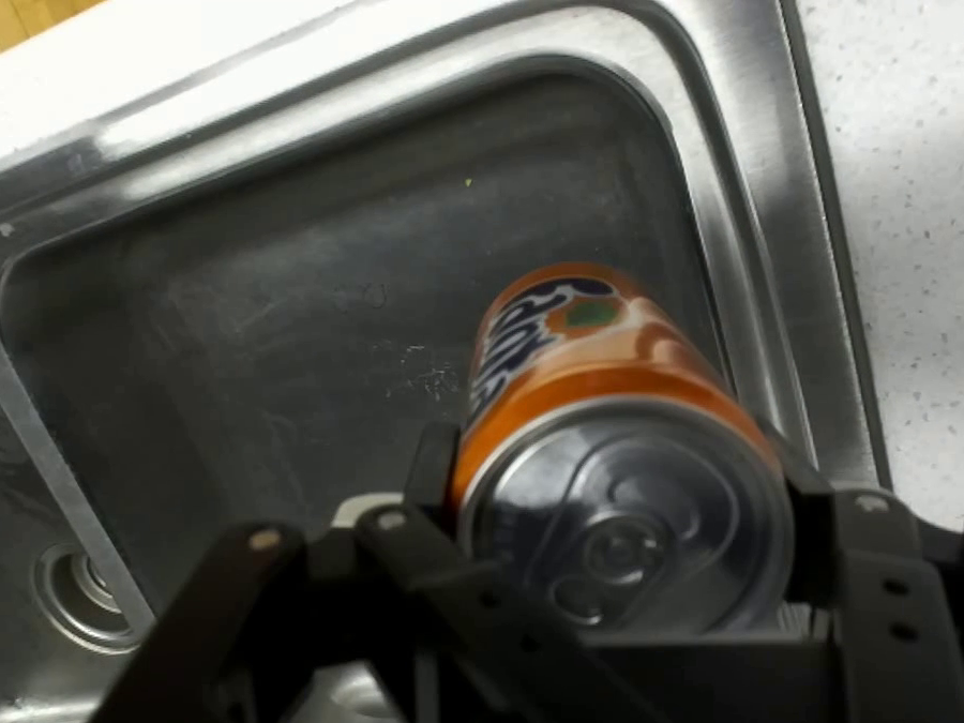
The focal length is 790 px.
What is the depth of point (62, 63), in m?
0.32
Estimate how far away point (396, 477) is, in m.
0.52
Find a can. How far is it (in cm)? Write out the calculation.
Position in the image: (619, 496)
Edges: (465, 425), (782, 481)
Size in the image = √((782 − 465)² + (481 − 425)²) = 322 px
True size ≈ 5.6 cm
Distance = focal length × true size ÷ size in the image = 790 × 5.6 ÷ 322 = 13.7 cm
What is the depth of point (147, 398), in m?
0.49
